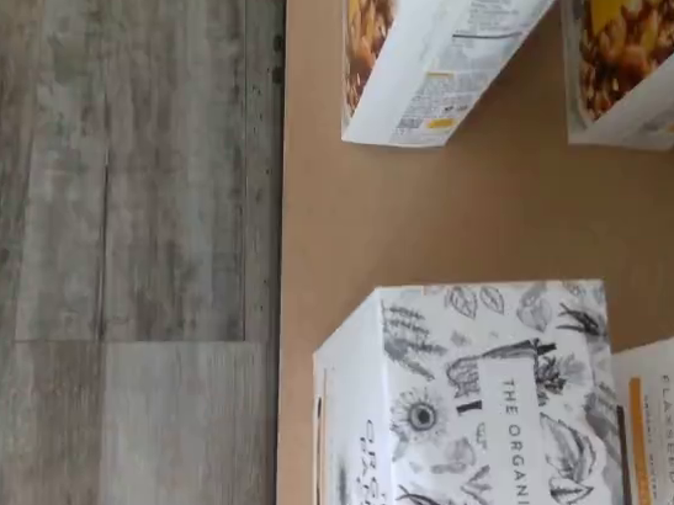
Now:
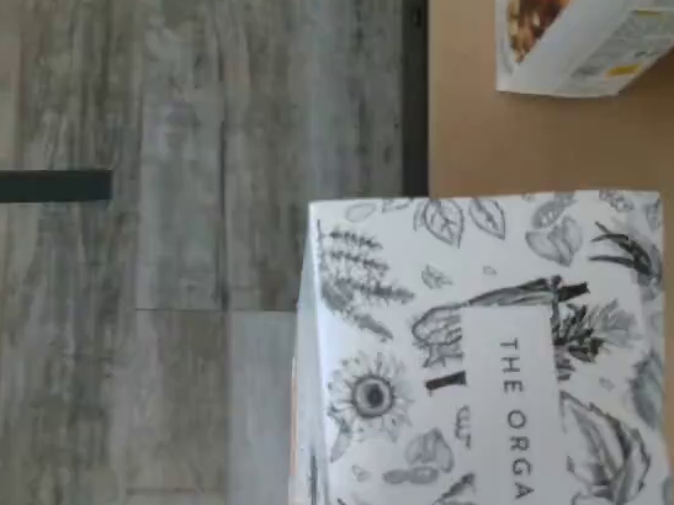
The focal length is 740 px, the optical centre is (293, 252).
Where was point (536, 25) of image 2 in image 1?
[358, 83]
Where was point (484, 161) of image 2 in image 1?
[328, 202]
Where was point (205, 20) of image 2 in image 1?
[93, 75]
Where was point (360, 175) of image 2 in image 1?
[234, 214]
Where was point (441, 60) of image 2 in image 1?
[292, 113]
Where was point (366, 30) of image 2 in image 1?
[242, 86]
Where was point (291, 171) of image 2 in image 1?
[169, 212]
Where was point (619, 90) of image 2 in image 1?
[445, 141]
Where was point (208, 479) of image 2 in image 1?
[79, 503]
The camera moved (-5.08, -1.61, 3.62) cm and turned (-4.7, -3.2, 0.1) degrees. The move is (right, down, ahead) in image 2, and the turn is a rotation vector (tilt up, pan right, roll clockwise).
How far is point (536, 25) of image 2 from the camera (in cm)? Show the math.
Match in image 1: (358, 83)
Lens distortion: small
With the camera's turn undone = (358, 83) rotated by (4.7, 3.2, -0.1) degrees = (402, 16)
Parallax in x = 402 - 536 = -134 px
Pixels from centre = 402 - 293 = 109 px
Depth = (focal length × move right - pixels from centre × move ahead) / parallax = (740 × (-5.08) - 109 × 3.62) / (-134) = (-3759.2 - 394.58) / (-134) = -4153.78 / (-134) = 31.0 cm
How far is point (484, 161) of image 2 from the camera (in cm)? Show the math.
Match in image 1: (328, 202)
Lens distortion: small
With the camera's turn undone = (328, 202) rotated by (4.7, 3.2, -0.1) degrees = (370, 140)
Parallax in x = 370 - 484 = -114 px
Pixels from centre = 370 - 293 = 77 px
Depth = (focal length × move right - pixels from centre × move ahead) / parallax = (740 × (-5.08) - 77 × 3.62) / (-114) = (-3759.2 - 278.74) / (-114) = -4037.94 / (-114) = 35.4 cm
